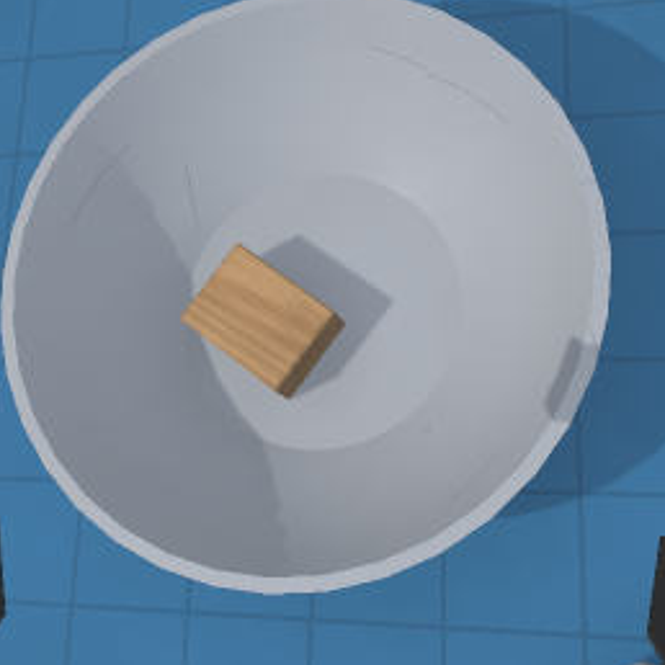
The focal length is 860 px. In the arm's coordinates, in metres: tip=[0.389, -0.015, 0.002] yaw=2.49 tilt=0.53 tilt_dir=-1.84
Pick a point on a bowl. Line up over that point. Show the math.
Bowl: pixel (362, 215)
Going straight down, the gripper lands at: (403, 557)
Offset right in the image ≈ -0.016 m
Offset up in the image ≈ 0.081 m
Image right, in the arm's axes = (cos(yaw), sin(yaw)) = (cos(2.49), sin(2.49)) = (-0.795, 0.606)
Image up, in the arm's axes = (-sin(yaw), cos(yaw)) = (-0.606, -0.795)
Move = offset right × image right + offset up × image up = -0.016 × (-0.795, 0.606) + 0.081 × (-0.606, -0.795) = (-0.036, -0.074) m
Target = tip + move = (0.389, -0.015) + (-0.036, -0.074) = (0.353, -0.089) m
Distance to move = √((-0.036)² + (-0.074)²) = 0.082 m
Lined up before the move (within 0.02 m)? 0.082 ≥ 0.02, so no
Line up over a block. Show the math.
Block: pixel (264, 320)
Going straight down, the gripper lands at: (403, 557)
Offset right in the image ≈ -0.036 m
Offset up in the image ≈ 0.051 m
Image right, in the arm's axes = (cos(yaw), sin(yaw)) = (cos(2.49), sin(2.49)) = (-0.795, 0.606)
Image up, in the arm's axes = (-sin(yaw), cos(yaw)) = (-0.606, -0.795)
Move = offset right × image right + offset up × image up = -0.036 × (-0.795, 0.606) + 0.051 × (-0.606, -0.795) = (-0.002, -0.062) m
Target = tip + move = (0.389, -0.015) + (-0.002, -0.062) = (0.387, -0.077) m
Distance to move = √((-0.002)² + (-0.062)²) = 0.062 m
Lined up before the move (within 0.02 m)? 0.062 ≥ 0.02, so no
